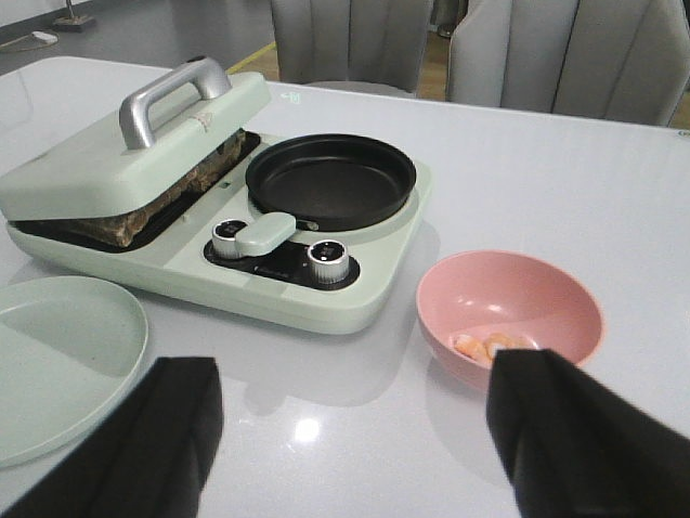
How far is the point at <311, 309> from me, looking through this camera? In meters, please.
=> about 0.395 meters
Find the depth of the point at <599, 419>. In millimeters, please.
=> about 82 millimeters
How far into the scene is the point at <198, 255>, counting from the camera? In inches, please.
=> about 17.2 inches
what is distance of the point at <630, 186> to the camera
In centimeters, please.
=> about 64.1 centimeters
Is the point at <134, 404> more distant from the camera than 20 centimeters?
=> no
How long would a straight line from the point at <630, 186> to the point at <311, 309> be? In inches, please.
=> about 18.0 inches
